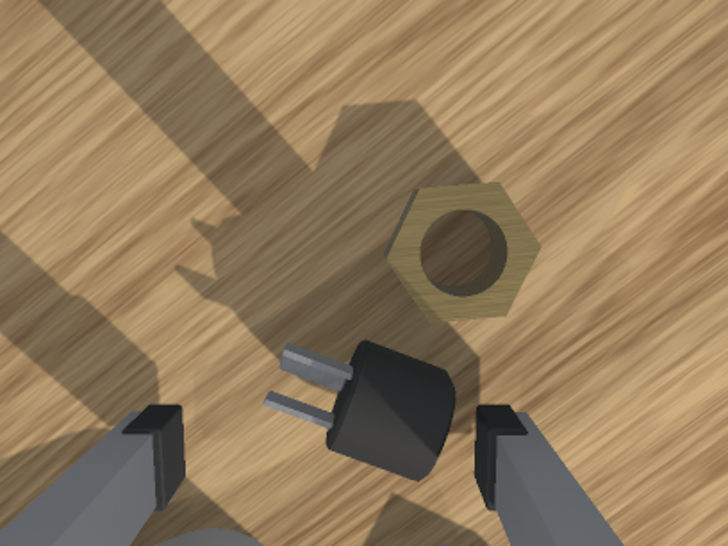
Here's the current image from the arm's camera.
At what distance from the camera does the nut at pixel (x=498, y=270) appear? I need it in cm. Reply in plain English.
It's about 13.8 cm away.
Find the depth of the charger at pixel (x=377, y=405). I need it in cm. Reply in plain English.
12.4 cm.
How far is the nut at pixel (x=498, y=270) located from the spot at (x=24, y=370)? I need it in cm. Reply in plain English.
Approximately 12.9 cm.
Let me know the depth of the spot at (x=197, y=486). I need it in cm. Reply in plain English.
The spot at (x=197, y=486) sits about 15.9 cm away.
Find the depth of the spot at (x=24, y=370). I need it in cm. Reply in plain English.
The spot at (x=24, y=370) sits about 15.5 cm away.
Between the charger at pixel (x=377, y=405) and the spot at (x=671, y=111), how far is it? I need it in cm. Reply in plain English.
They're about 10.7 cm apart.
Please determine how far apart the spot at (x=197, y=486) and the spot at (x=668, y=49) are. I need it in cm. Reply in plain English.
Approximately 17.1 cm.
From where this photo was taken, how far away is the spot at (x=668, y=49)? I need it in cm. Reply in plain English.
Somewhere near 14.4 cm.
